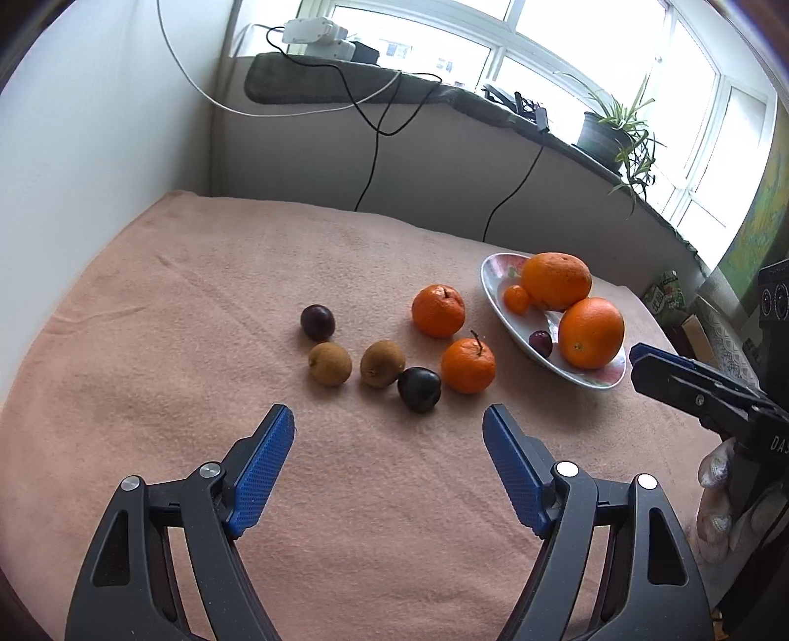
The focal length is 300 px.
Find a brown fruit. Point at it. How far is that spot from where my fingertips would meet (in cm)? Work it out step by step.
Where the fingertips would meet: at (388, 407), depth ≈ 13.1 cm
Brown fruit: at (382, 366), depth ≈ 17.7 cm
Forward = object depth - fingertip depth = 17.7 - 13.1 = 4.6 cm
Right of the fingertips ≈ -0.3 cm
Down from the fingertips ≈ -1.3 cm
Distance = √(forward² + right² + down²) = √(4.6² + (-0.3)² + (-1.3)²) = 4.8 cm
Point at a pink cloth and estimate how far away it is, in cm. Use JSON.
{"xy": [390, 530], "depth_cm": 12.3}
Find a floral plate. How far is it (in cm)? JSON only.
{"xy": [499, 272], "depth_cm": 28.9}
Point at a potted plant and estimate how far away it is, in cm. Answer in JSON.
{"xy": [615, 136], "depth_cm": 41.2}
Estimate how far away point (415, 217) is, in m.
0.496
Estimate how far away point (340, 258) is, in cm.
27.0
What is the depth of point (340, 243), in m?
0.289
